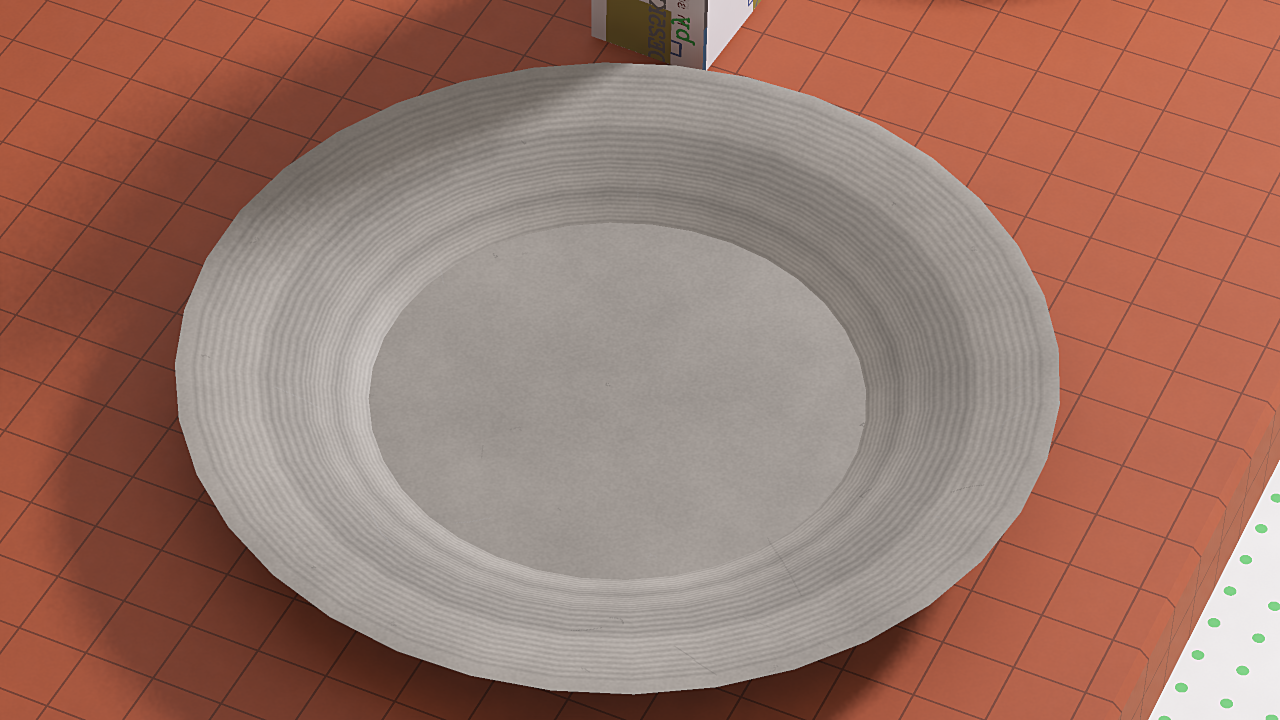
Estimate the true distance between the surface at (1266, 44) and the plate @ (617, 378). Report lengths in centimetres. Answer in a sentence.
I'd say 18.7cm.

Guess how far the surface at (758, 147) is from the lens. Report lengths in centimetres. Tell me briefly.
99.2cm, roughly.

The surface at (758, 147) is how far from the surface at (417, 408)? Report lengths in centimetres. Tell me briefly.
About 10.3cm, straight-line.

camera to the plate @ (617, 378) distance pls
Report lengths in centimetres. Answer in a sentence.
It's roughly 95.2cm from the lens.

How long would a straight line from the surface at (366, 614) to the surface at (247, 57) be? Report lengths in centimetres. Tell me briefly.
Somewhere around 18.6cm.

